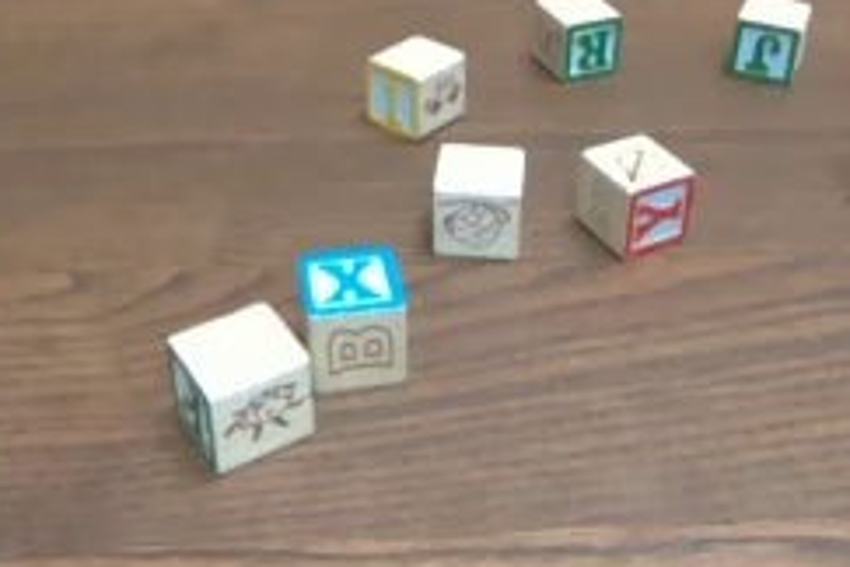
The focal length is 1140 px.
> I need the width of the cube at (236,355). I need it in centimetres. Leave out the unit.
3.8
